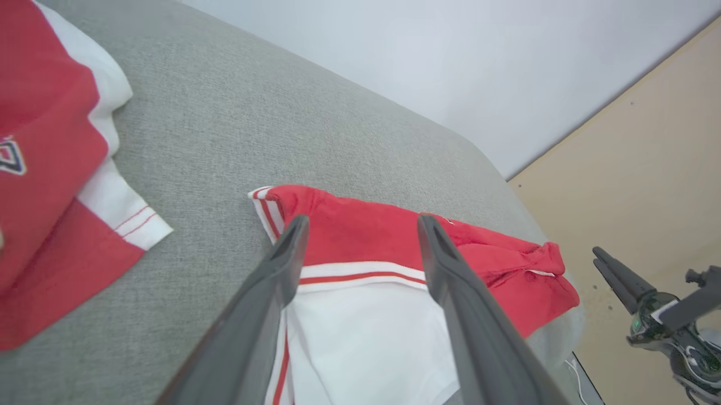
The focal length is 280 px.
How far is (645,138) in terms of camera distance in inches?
33.89

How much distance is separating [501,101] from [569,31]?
222 millimetres

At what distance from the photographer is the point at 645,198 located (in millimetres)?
844

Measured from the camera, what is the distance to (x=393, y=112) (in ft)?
1.456

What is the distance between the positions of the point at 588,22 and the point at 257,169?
3.050ft

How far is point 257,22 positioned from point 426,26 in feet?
1.088

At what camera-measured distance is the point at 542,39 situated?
660 millimetres

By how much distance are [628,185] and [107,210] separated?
1.290 metres

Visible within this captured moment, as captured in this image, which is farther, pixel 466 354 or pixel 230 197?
pixel 230 197

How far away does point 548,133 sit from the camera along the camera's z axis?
1.009 m

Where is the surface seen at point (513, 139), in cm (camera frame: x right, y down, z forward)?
(55.8, -27.0, 97.2)

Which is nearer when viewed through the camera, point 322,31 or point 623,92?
point 322,31

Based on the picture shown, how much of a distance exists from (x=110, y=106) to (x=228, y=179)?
7.3cm

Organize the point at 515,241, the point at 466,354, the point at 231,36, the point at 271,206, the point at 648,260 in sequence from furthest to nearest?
the point at 648,260 > the point at 515,241 > the point at 231,36 > the point at 271,206 > the point at 466,354

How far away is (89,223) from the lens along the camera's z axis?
11.6 cm

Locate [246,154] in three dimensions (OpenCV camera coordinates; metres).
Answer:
(-0.084, -0.044, 0.201)

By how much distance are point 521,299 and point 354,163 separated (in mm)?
261

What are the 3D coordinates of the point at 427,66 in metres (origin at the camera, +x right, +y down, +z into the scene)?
(0.157, -0.343, 0.623)

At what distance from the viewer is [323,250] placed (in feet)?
0.603

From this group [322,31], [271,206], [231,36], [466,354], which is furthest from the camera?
[322,31]

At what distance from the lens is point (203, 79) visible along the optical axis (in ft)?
0.718

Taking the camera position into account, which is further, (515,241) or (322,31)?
(322,31)

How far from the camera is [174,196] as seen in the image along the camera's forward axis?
0.154m
